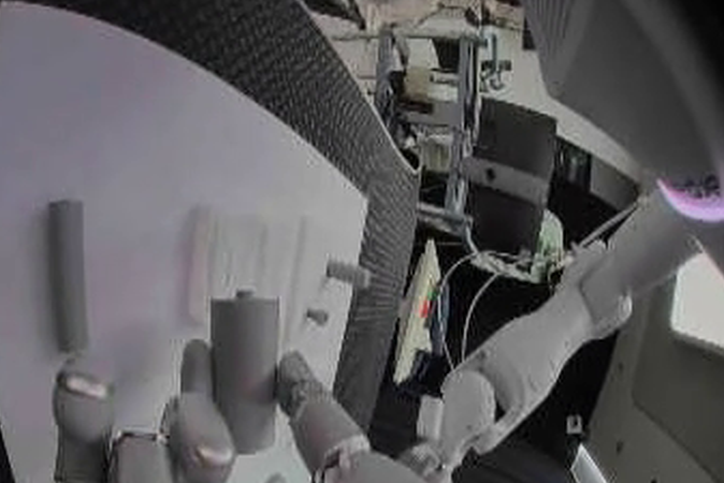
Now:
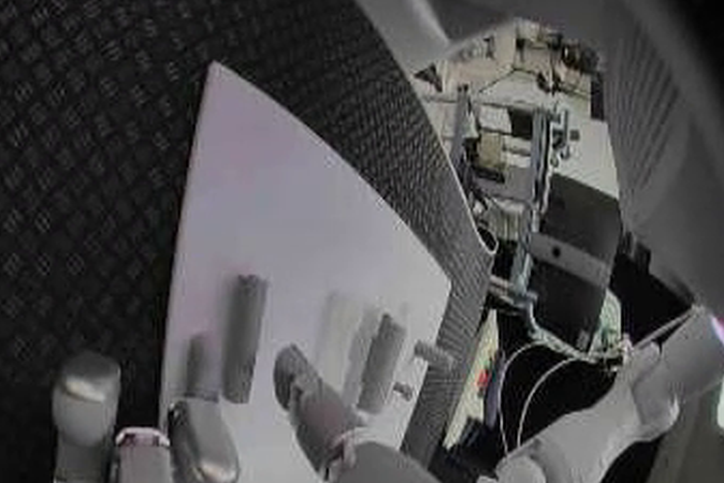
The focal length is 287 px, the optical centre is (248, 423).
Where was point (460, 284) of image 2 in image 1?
[380, 201]
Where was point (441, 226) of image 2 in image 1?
[348, 140]
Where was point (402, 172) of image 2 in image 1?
[288, 82]
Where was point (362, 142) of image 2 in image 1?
[227, 51]
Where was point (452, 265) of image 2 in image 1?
[366, 180]
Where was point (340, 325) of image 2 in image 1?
[220, 247]
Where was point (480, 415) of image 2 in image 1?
[427, 346]
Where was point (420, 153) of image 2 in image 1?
[309, 62]
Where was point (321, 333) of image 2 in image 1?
[194, 259]
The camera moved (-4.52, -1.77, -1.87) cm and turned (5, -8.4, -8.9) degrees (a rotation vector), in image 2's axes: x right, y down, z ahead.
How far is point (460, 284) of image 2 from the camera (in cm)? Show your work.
Match in image 1: (380, 201)
Lens distortion: too large to triangulate
Depth by eye ≈ 35.7 cm
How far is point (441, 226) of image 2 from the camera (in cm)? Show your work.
Match in image 1: (348, 140)
Lens distortion: too large to triangulate
Depth by eye ≈ 25.6 cm
